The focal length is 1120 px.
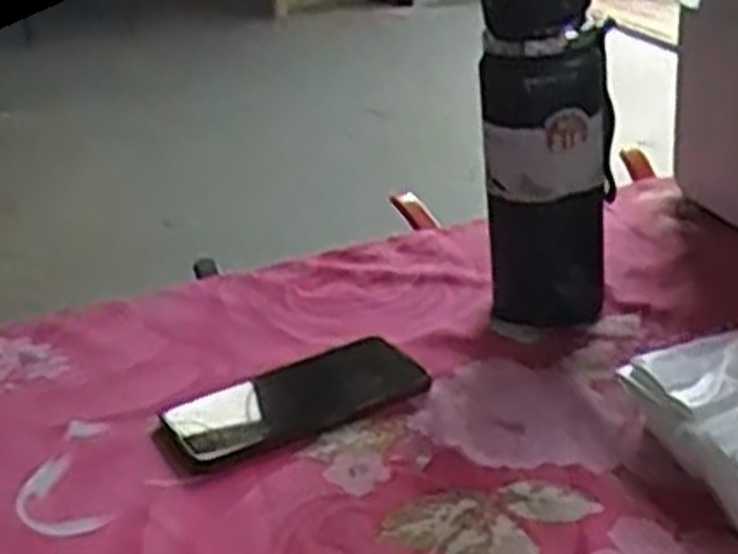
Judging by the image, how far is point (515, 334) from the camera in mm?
745

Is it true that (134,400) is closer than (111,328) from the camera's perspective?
Yes

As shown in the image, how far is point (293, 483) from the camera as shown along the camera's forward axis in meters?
0.622

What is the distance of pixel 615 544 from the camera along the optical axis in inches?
22.08

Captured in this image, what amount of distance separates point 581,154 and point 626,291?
134mm

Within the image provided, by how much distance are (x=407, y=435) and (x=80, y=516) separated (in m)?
0.190

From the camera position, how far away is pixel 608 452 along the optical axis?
625 millimetres

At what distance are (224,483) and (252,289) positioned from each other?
0.706 feet

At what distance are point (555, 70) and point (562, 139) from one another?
0.042 m

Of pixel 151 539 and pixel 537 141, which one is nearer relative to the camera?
pixel 151 539

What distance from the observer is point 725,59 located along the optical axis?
2.723 feet

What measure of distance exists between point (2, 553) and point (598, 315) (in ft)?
1.342

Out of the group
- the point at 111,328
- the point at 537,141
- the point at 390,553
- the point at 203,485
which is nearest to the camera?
the point at 390,553

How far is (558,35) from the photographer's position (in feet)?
2.215

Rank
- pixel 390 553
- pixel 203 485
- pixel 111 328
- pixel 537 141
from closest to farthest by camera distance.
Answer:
pixel 390 553
pixel 203 485
pixel 537 141
pixel 111 328

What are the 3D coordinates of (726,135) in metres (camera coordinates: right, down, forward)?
(0.268, -0.106, 0.851)

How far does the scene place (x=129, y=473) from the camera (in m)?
0.646

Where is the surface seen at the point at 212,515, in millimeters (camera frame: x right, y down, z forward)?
(-85, 129, 605)

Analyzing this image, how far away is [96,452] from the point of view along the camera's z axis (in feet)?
2.178

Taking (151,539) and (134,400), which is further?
(134,400)

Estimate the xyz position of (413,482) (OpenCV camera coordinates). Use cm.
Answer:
(2.4, 11.3, 61.8)

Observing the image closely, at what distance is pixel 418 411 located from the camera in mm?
674

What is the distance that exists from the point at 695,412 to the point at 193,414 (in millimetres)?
1073
